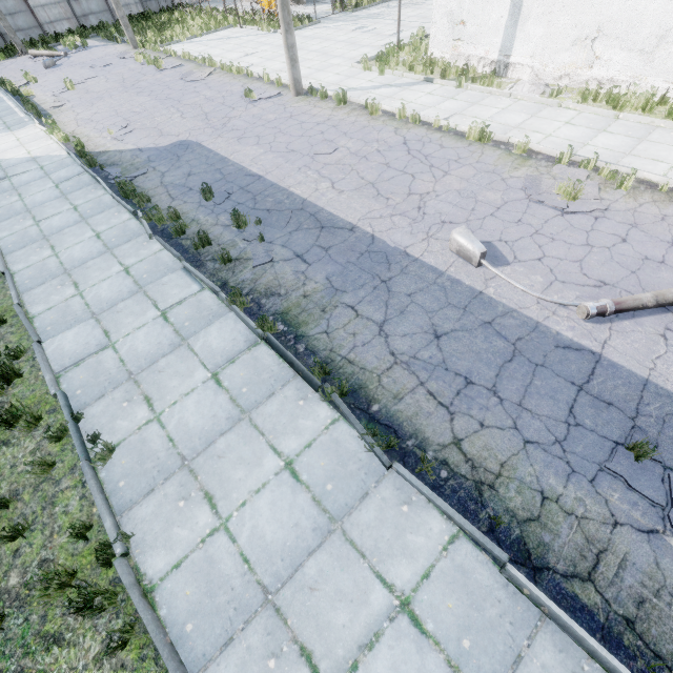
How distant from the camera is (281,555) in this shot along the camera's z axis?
3.87 meters

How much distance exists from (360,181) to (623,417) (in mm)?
7551

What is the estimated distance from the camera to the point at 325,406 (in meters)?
4.98

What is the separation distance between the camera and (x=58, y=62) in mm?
22016

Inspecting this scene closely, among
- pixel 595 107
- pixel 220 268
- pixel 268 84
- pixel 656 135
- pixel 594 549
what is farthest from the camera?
pixel 268 84

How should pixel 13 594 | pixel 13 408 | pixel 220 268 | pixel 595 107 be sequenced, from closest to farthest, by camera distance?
pixel 13 594 < pixel 13 408 < pixel 220 268 < pixel 595 107

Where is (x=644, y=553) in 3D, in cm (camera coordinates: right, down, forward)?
(327, 231, 357)

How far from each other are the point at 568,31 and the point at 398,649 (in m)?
16.3

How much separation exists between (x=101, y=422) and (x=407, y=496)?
4.65 metres

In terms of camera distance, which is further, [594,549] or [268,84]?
[268,84]

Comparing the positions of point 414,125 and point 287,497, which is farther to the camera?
point 414,125

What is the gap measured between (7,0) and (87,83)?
18.4 m

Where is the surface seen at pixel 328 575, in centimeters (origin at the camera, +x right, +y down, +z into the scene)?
(-9, 263, 370)

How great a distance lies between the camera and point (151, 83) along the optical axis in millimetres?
16750

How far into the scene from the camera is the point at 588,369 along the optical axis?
4.95m

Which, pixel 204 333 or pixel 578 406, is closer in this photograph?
pixel 578 406

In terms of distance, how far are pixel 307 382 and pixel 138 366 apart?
3.02 m

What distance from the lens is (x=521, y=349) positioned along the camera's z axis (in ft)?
17.3

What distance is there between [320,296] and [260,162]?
20.3 ft

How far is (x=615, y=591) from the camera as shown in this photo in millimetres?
3410

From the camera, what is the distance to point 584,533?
3.73 meters

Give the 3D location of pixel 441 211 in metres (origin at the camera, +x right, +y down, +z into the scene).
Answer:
(2.41, -2.87, 7.74)

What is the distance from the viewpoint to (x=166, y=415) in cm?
513
